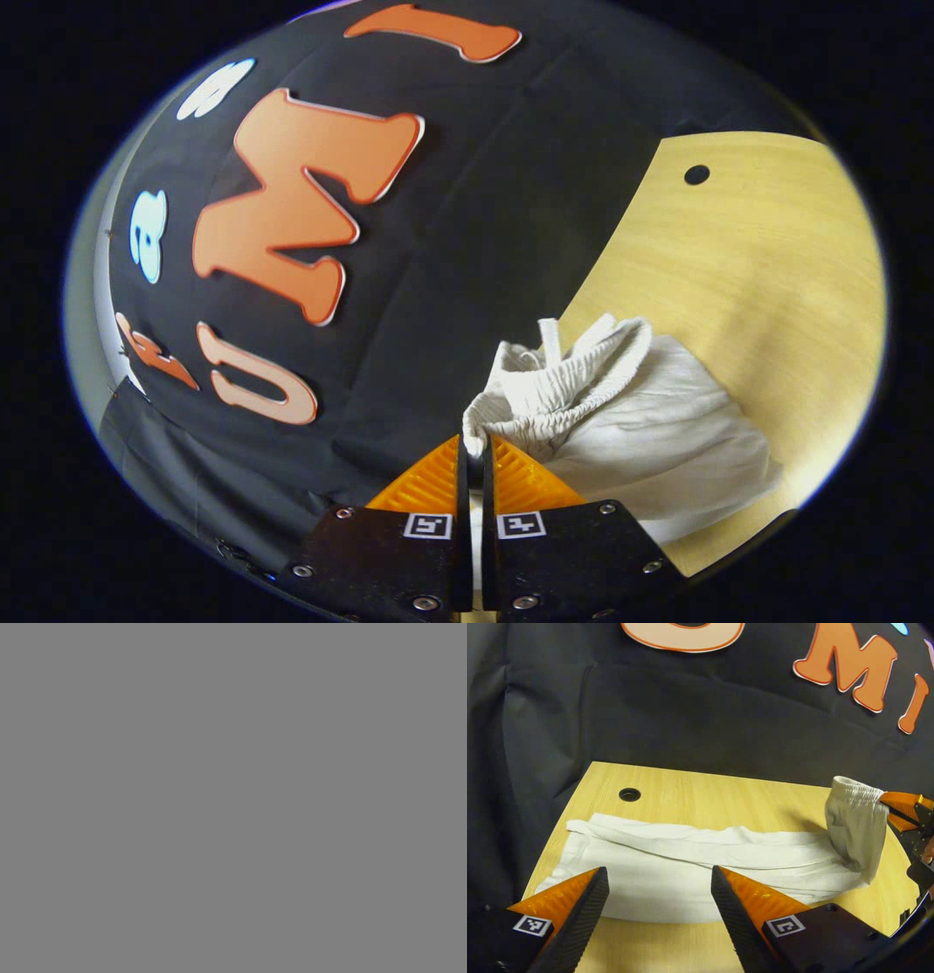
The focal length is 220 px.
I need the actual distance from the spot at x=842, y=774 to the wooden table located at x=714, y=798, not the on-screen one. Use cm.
~54.3 cm
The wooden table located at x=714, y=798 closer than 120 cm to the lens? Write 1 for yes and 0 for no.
1
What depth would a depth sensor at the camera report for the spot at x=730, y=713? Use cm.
~50.7 cm
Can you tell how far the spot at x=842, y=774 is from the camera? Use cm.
~71.3 cm
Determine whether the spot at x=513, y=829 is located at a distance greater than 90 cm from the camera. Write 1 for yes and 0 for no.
0
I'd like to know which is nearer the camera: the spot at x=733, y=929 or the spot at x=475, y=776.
The spot at x=733, y=929
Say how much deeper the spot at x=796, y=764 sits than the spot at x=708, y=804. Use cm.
~9.1 cm
